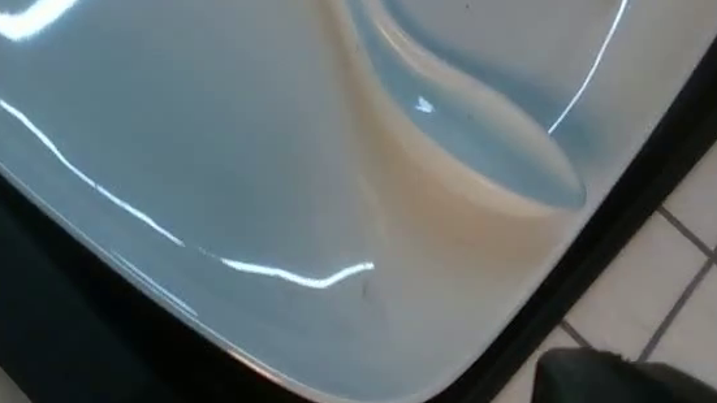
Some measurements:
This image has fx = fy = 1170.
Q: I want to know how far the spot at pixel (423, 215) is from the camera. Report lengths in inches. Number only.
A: 13.2
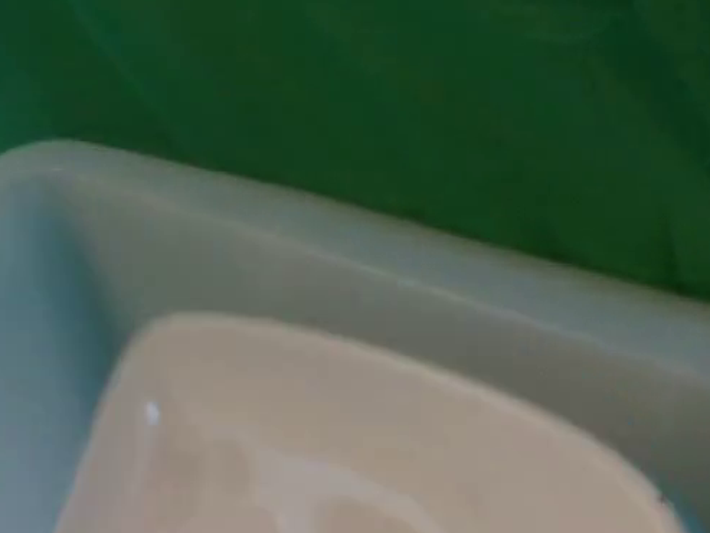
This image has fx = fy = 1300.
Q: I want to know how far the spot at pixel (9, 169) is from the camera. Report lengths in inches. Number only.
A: 18.3
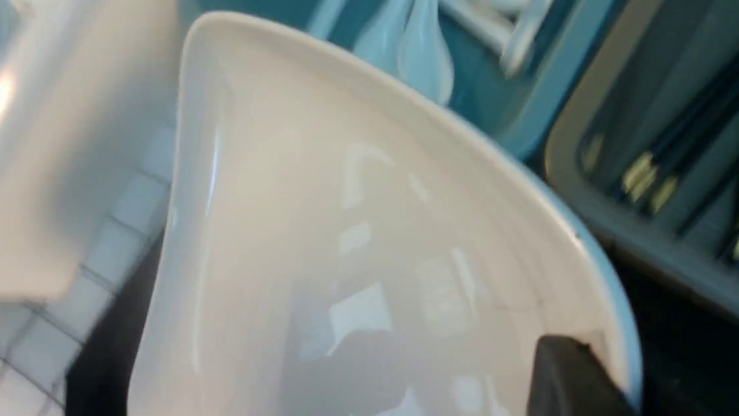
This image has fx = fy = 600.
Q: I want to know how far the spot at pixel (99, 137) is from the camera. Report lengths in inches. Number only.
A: 15.4
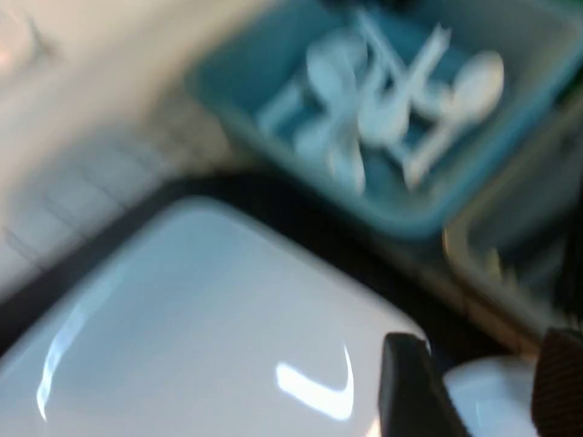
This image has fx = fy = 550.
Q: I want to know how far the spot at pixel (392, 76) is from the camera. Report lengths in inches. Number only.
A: 21.4
